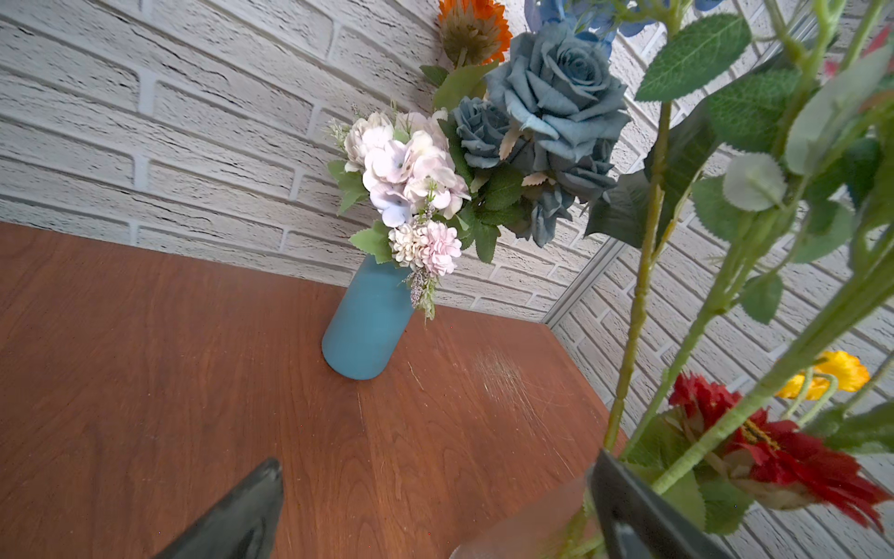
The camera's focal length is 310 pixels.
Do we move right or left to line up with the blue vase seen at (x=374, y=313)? left
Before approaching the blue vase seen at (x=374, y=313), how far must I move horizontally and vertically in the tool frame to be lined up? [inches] left: 3.0 and down: 4.2
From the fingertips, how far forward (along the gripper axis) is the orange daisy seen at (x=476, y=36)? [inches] 15.2
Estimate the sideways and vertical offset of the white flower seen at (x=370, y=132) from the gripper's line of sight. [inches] left: 2.1 and up: 3.2
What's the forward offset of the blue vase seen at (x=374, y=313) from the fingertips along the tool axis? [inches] 10.7
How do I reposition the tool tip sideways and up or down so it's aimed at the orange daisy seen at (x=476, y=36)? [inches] right: 1.9 and up: 6.8
